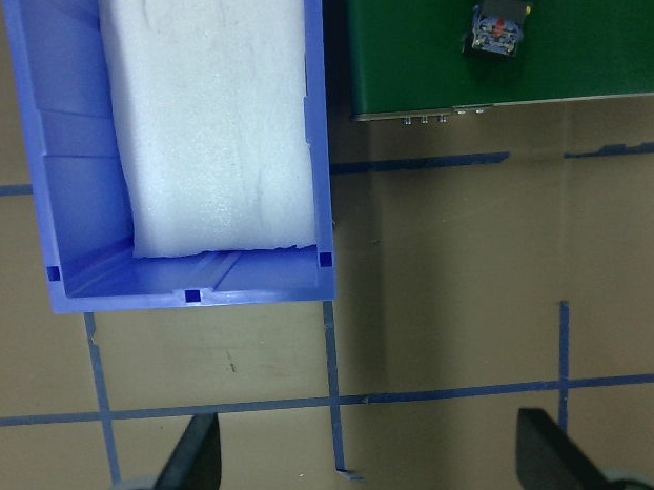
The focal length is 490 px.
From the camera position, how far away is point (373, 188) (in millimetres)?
463

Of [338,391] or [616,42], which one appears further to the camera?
[338,391]

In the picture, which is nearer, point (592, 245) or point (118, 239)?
point (118, 239)

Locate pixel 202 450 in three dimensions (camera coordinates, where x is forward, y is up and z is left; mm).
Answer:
(126, -54, 32)

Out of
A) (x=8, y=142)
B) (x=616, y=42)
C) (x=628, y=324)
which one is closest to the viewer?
(x=616, y=42)

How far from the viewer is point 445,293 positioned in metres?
0.484

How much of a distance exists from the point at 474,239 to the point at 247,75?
25.9cm

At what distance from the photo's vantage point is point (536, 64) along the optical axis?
37.5 cm

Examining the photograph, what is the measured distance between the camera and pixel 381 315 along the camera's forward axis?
0.487 m

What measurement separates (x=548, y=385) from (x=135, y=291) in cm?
41.4

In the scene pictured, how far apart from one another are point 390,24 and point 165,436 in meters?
0.448

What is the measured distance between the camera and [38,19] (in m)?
0.323

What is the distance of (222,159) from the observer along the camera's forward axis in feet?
1.381

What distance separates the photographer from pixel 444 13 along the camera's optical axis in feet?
1.209

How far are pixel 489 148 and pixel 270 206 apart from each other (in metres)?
0.212

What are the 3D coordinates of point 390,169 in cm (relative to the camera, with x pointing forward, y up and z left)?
(46.0, 7.1, -6.0)

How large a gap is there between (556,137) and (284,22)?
0.884ft

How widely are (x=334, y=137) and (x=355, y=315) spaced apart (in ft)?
0.576

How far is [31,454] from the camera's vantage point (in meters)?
0.510

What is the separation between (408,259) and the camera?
0.477 meters

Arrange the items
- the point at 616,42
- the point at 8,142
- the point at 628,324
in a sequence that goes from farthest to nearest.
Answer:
the point at 628,324 → the point at 8,142 → the point at 616,42

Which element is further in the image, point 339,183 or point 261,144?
point 339,183

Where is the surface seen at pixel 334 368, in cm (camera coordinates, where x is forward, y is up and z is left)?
(49.7, -12.6, -0.8)
